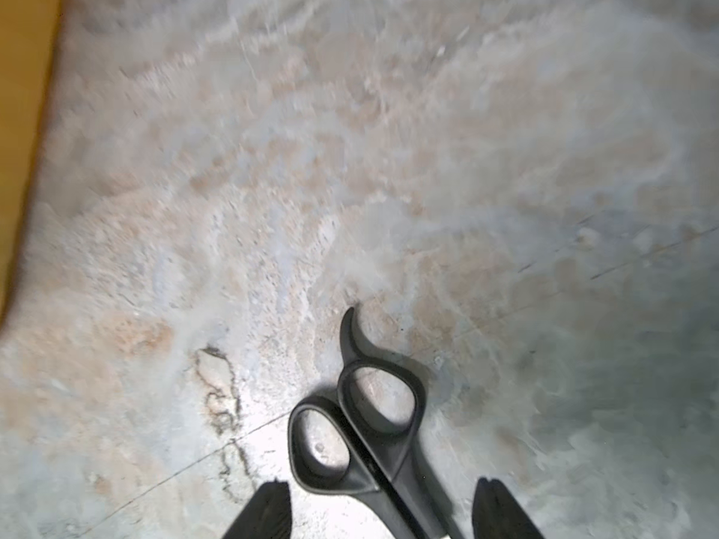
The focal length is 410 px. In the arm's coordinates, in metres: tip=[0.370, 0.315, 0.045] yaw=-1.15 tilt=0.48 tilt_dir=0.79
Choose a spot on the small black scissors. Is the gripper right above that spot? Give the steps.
Small black scissors: at (361, 435)
Where the gripper would land: (398, 430)
Error right in the image ≈ -0.013 m
Error up in the image ≈ -0.002 m
Image right, in the arm's axes = (cos(yaw), sin(yaw)) = (cos(-1.15), sin(-1.15)) = (0.408, -0.913)
Image up, in the arm's axes = (-sin(yaw), cos(yaw)) = (0.913, 0.408)
Move = error right × image right + error up × image up = -0.013 × (0.408, -0.913) + (-0.002) × (0.913, 0.408) = (-0.007, 0.011) m
Goal = tip + move = (0.370, 0.315) + (-0.007, 0.011) = (0.363, 0.326) m
Length of the move = √((-0.007)² + 0.011²) = 0.013 m
Lined up (within 0.02 m)? 0.013 < 0.02, so yes
